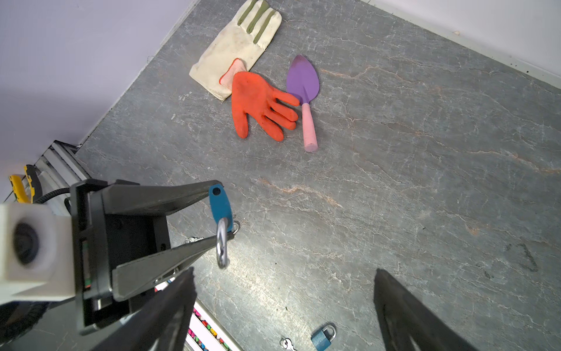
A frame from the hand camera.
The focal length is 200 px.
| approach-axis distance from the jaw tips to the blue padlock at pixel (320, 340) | 4.3 inches |
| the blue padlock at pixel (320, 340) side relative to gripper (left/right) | Right |
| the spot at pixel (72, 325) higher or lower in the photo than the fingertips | Lower |
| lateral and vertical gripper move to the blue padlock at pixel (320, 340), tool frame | 2.5 inches to the right, then 11.7 inches down |
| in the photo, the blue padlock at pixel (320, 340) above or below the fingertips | Below |
